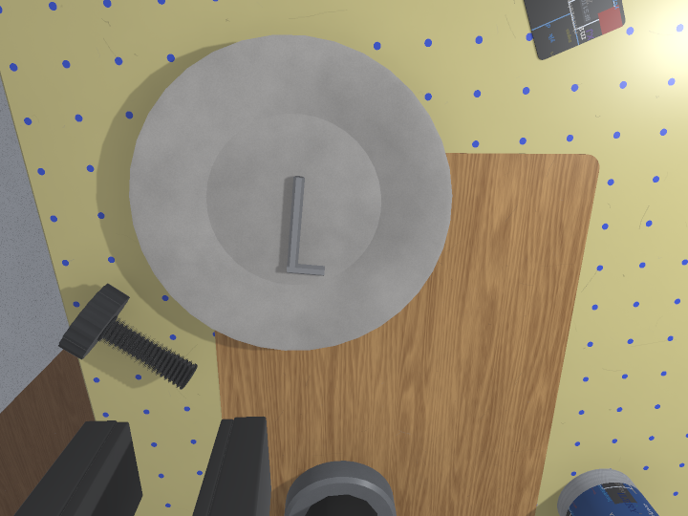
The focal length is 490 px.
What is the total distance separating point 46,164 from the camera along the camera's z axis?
30.3 centimetres

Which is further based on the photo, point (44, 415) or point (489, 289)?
point (44, 415)

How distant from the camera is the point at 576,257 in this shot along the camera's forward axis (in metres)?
0.34

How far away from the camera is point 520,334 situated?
0.36 m

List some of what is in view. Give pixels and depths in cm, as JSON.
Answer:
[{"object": "hex key", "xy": [296, 232], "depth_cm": 31.4}, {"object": "bolt", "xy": [109, 329], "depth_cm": 31.1}, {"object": "plate", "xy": [243, 184], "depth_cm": 30.8}]

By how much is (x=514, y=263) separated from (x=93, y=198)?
0.28 metres

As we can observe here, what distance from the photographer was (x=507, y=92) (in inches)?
11.83

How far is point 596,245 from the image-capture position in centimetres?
33.7

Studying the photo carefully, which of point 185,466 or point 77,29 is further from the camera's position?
point 185,466

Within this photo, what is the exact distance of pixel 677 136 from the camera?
0.31 m

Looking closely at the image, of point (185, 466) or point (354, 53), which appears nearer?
point (354, 53)

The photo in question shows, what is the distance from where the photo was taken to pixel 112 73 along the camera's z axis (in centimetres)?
28.7

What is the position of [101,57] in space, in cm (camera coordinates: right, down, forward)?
(-14.2, -11.7, 28.4)

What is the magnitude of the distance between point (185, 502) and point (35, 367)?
0.61 meters

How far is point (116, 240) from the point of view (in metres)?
0.32

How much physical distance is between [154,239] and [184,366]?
0.09m

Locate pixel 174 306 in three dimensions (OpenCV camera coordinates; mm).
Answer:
(-118, 34, 339)

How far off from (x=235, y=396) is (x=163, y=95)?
21.6 cm
